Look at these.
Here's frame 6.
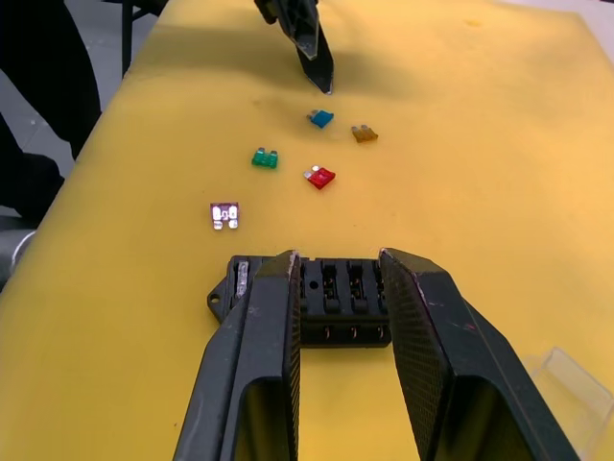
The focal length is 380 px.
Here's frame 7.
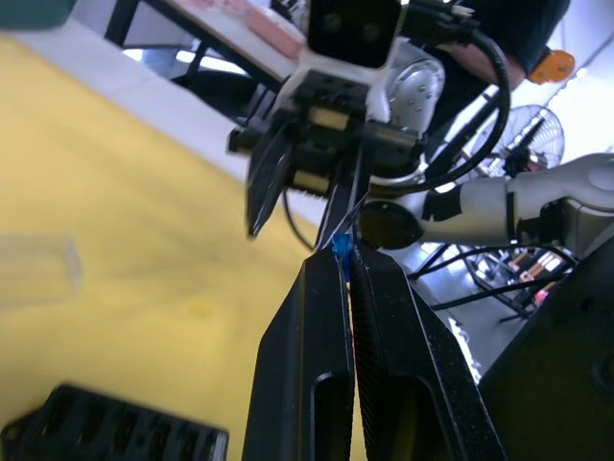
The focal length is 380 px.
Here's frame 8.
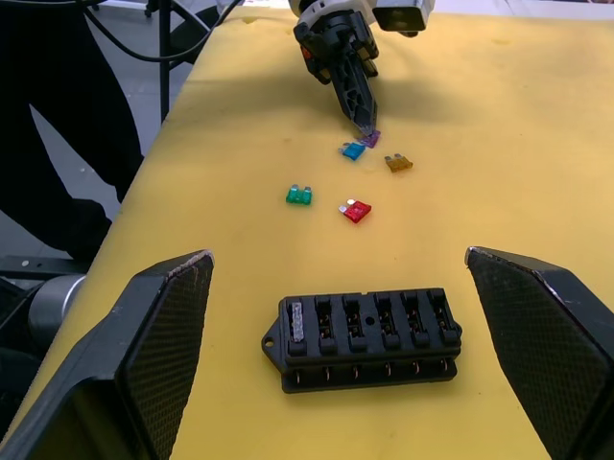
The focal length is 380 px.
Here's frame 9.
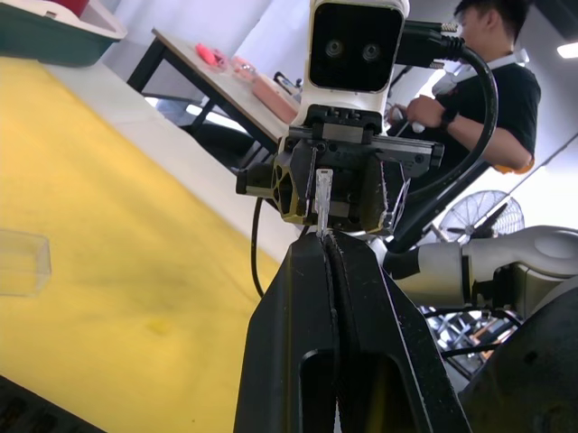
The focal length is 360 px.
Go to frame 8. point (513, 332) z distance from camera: 8.2 centimetres.
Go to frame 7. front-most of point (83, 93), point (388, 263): Point (388, 263).
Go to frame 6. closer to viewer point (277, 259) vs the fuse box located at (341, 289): Point (277, 259).
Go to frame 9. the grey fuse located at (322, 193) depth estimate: 10.3 centimetres.
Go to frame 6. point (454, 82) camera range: 37.1 centimetres.
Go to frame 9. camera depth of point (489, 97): 17.2 centimetres.
